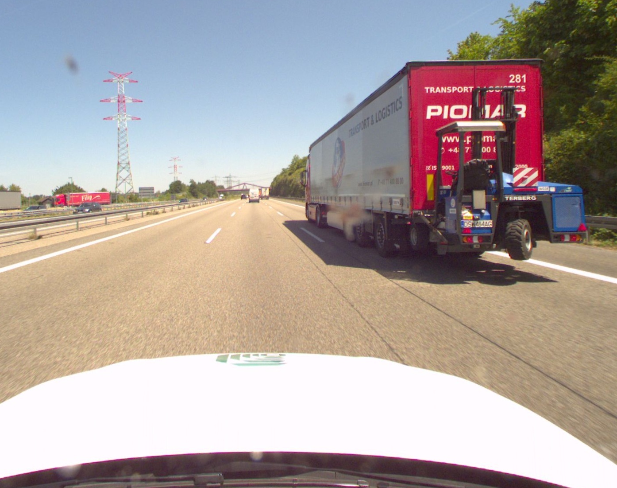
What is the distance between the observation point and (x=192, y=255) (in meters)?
10.7

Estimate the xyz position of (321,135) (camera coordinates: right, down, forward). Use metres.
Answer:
(0.49, -4.54, 18.05)

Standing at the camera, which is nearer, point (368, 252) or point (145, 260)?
point (145, 260)

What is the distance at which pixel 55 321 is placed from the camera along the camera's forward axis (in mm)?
5043

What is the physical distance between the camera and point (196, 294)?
6.62 meters

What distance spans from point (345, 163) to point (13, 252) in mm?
10234

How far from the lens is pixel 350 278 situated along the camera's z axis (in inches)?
316

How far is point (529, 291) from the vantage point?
7283 mm

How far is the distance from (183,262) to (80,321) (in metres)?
4.65

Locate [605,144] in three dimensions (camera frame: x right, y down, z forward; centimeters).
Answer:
(1070, -372, 1722)

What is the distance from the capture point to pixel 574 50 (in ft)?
25.2

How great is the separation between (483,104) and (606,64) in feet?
51.4

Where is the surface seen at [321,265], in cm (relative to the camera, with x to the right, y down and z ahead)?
(21, 43, 941)

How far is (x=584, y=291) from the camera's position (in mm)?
7243

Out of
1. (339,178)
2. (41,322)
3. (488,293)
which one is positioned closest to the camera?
(41,322)

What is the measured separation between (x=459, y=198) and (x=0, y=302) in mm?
7351

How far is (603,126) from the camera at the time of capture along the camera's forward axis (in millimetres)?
17992

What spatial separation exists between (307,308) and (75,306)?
3217mm

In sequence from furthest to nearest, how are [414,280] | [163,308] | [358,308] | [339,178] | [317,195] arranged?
[317,195], [339,178], [414,280], [358,308], [163,308]

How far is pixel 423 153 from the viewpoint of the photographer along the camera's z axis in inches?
309

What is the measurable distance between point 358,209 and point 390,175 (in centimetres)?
302

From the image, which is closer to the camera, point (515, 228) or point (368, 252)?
point (515, 228)

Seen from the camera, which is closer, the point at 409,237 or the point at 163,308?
the point at 163,308
